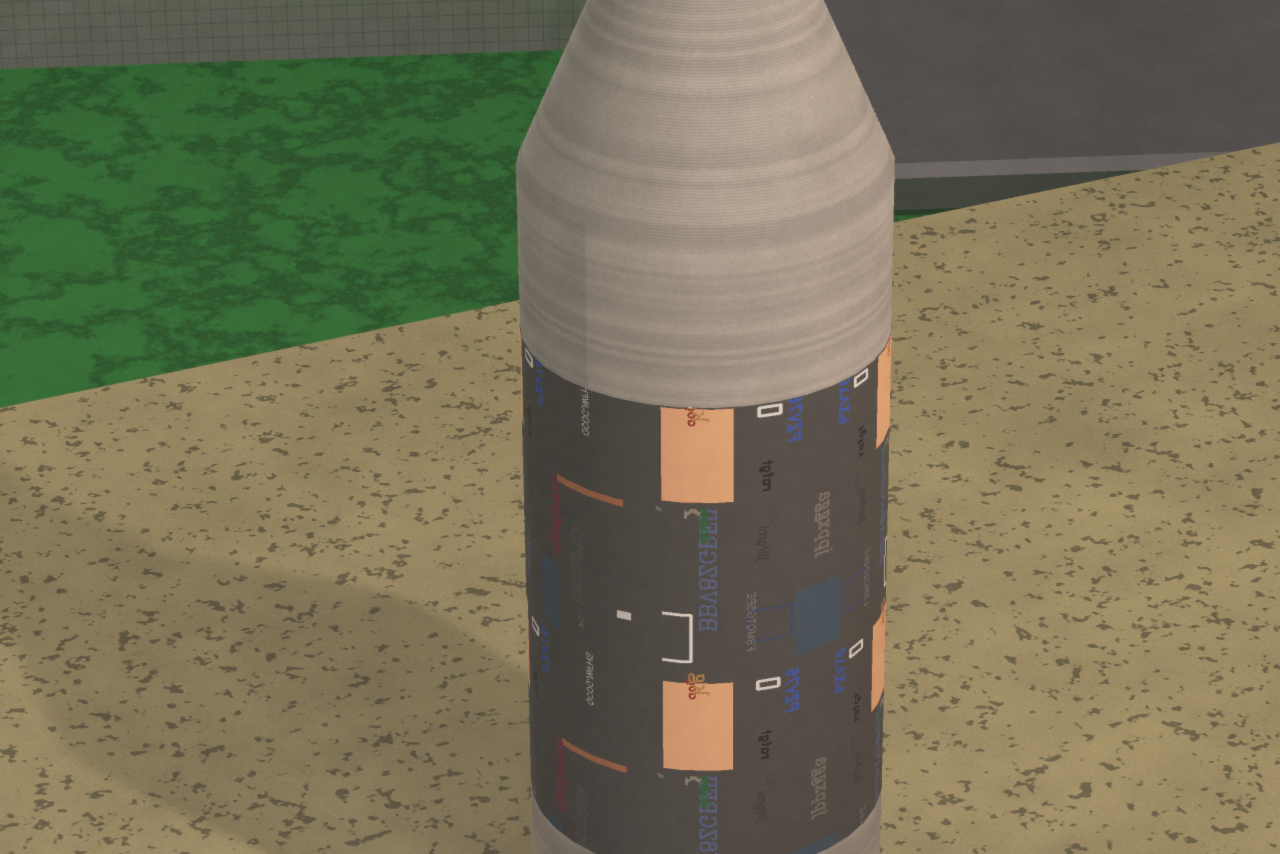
* **the point at column 504, row 394 camera distance (cm):** 115.7
* **the point at column 1056, row 149 or the point at column 542, row 135 farther away:** point at column 1056, row 149
* **depth of the point at column 195, row 206 (cm):** 324.5
